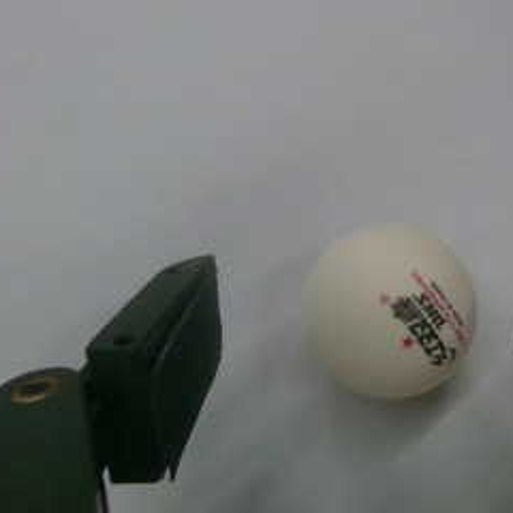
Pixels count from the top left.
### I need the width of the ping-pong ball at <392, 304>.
~3.6 cm.

